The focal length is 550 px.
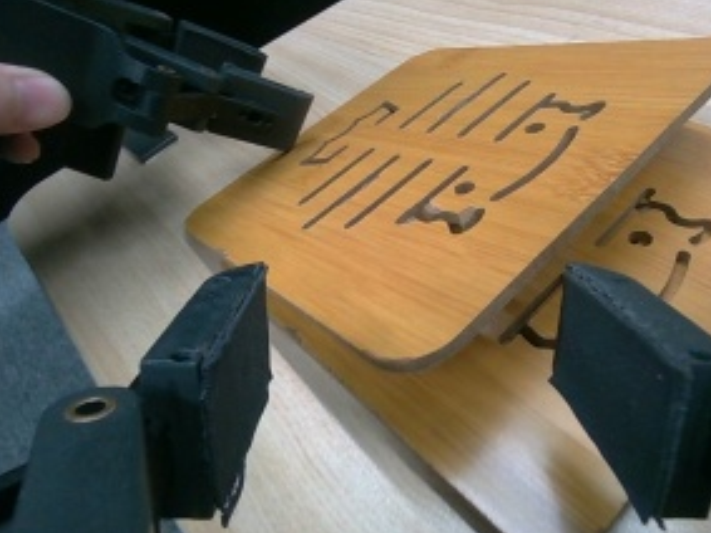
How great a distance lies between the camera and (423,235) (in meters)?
0.138

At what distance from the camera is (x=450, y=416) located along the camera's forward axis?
5.14 inches

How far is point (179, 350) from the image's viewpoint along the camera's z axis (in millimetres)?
71

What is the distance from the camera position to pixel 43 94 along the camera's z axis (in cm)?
15.2

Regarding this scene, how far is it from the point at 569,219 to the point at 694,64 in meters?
0.071

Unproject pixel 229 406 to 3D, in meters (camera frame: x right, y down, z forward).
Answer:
(-0.017, 0.019, 0.076)

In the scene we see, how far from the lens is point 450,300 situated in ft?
0.377

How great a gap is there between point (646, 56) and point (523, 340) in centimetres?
9.6

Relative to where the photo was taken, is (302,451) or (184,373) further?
(302,451)

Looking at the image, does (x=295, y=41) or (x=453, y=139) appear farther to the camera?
(x=295, y=41)

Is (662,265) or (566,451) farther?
(662,265)

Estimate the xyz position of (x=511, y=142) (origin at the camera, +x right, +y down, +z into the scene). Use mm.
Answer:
(45, -36, 155)

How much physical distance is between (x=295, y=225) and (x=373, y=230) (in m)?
0.032

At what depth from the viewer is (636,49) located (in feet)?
0.549

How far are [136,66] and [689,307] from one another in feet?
0.534

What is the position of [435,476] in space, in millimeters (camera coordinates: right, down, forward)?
(19, 50, 128)

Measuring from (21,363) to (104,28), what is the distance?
3.727 ft

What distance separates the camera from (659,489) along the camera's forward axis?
0.229 ft

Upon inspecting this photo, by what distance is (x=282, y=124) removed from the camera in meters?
0.208

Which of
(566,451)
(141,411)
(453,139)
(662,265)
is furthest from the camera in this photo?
(453,139)

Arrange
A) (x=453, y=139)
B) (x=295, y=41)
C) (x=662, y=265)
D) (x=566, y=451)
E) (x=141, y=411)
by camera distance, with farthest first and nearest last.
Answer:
(x=295, y=41), (x=453, y=139), (x=662, y=265), (x=566, y=451), (x=141, y=411)

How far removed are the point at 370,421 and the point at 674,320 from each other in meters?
0.086

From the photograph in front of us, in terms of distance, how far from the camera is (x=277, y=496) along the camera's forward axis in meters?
0.136
